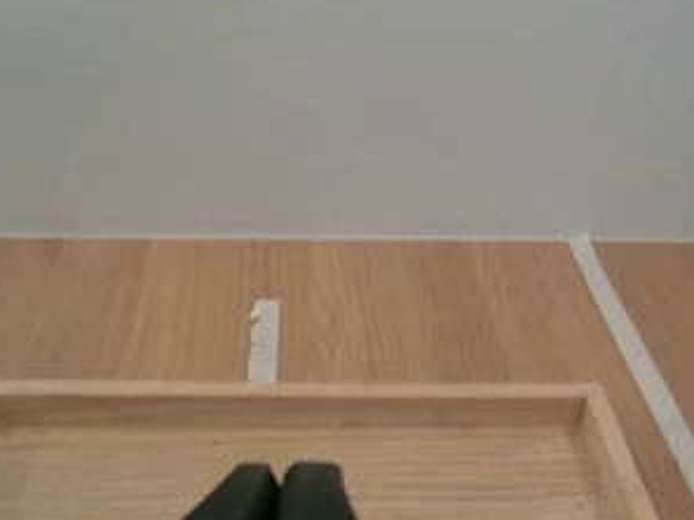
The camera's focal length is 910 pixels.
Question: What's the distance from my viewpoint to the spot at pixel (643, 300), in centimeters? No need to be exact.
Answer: ~44 centimeters

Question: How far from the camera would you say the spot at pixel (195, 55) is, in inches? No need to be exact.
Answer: ~17 inches

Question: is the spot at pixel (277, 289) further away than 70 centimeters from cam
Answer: No

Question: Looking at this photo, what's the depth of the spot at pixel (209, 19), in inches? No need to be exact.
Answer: ~16 inches

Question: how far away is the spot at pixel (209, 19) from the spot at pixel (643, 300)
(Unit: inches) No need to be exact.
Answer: ~10 inches

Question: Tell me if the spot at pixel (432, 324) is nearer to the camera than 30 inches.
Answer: Yes

